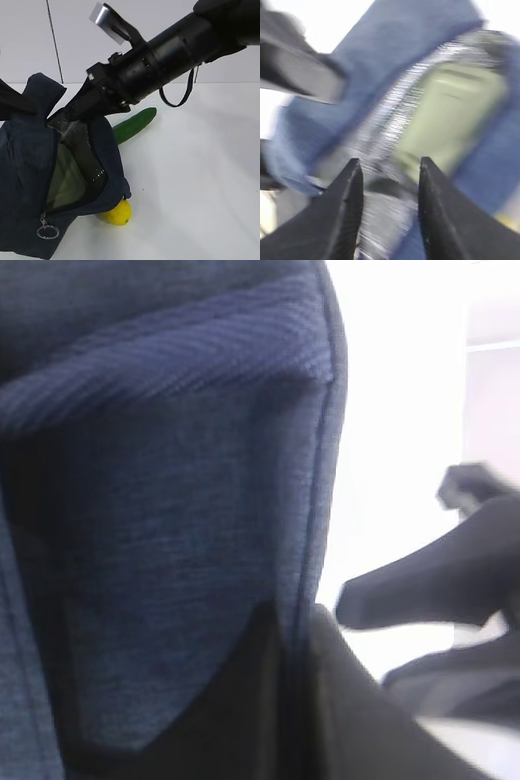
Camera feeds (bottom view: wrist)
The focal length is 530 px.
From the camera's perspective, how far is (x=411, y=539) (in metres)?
0.609

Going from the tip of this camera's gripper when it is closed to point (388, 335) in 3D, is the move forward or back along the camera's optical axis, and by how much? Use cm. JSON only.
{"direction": "forward", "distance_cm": 41.1}

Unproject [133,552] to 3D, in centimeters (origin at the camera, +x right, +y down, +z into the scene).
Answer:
(-2.7, 0.7, 11.6)

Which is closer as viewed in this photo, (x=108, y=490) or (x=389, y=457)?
(x=108, y=490)

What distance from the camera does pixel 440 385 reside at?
650 mm

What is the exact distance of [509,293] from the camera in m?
0.881

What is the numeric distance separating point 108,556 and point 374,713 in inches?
2.61

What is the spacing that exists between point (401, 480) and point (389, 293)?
0.193 m

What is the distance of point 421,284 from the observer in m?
0.588

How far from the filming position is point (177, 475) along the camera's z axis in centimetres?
11.2

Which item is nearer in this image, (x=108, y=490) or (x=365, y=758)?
(x=365, y=758)

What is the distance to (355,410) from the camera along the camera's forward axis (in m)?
0.494

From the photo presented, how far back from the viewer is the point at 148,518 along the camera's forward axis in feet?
0.376

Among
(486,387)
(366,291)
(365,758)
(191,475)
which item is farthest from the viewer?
(486,387)

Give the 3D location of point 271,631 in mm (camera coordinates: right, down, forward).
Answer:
(2, 21, 102)

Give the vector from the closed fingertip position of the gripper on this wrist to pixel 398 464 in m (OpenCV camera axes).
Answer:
(0.143, -0.088, 0.450)

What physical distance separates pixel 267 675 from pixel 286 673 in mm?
11

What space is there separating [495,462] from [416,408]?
2.073ft

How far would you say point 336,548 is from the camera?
1.579 feet

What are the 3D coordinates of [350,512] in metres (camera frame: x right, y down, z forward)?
(0.085, -0.007, 0.498)

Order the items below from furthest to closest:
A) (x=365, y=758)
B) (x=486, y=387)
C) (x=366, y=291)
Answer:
(x=486, y=387) > (x=366, y=291) > (x=365, y=758)

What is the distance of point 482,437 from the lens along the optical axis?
1153mm

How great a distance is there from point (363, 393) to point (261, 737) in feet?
1.531

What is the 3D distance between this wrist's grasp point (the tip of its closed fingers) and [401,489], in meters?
0.487

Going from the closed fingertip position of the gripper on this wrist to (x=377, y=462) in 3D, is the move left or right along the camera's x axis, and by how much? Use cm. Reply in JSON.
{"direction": "right", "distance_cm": 11.2}

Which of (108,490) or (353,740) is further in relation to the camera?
(108,490)
